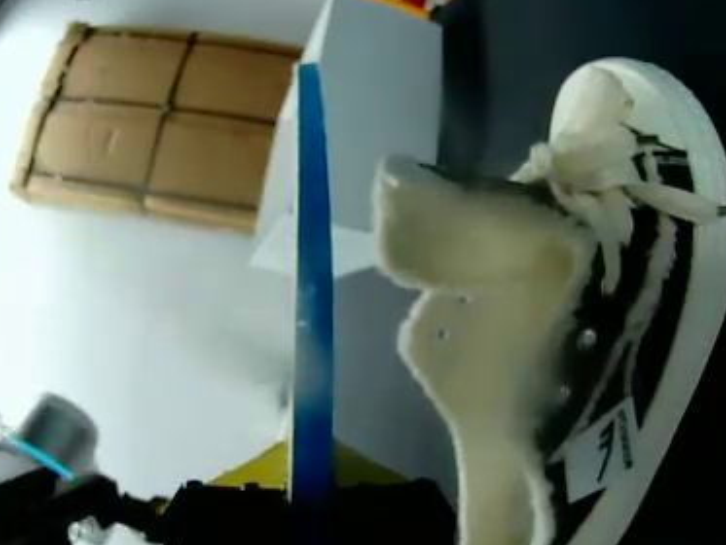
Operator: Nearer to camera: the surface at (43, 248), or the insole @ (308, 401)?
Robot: the insole @ (308, 401)
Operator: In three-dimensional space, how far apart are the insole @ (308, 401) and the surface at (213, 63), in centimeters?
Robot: about 170.1 centimeters
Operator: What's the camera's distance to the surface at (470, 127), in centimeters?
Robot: about 36.1 centimeters
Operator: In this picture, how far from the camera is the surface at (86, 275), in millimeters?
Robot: about 1324 millimeters
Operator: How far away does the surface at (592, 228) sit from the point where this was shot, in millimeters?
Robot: about 114 millimeters
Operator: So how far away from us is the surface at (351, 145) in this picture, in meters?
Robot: about 0.379 meters
